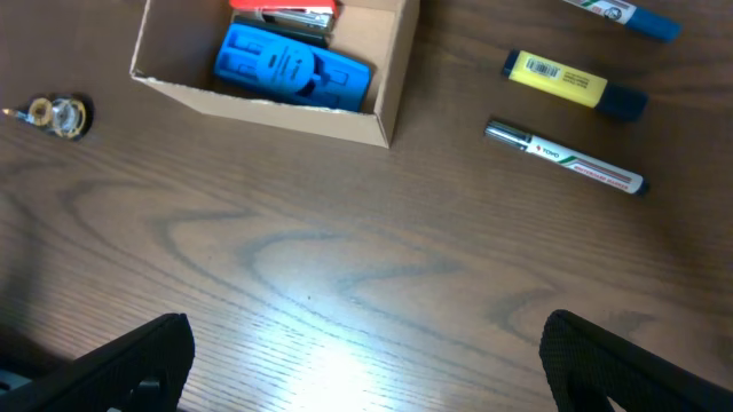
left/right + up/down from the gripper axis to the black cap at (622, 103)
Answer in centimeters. right: 21.0 / up: 2.1
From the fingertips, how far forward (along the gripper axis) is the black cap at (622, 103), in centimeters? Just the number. 23.8
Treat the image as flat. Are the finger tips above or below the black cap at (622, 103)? below
